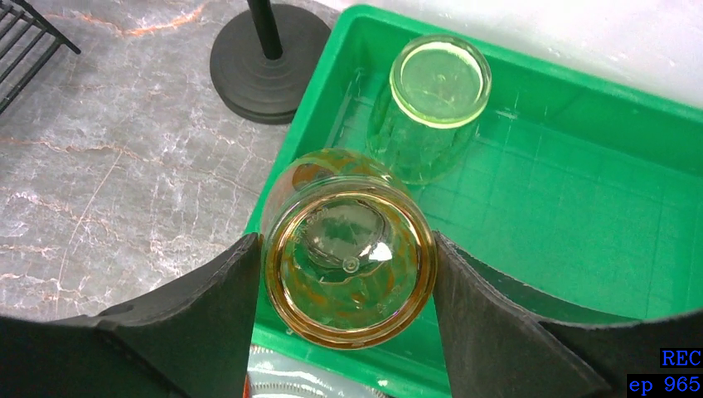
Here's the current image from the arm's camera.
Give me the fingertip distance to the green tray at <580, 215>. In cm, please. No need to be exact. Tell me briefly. Estimated at 24cm.
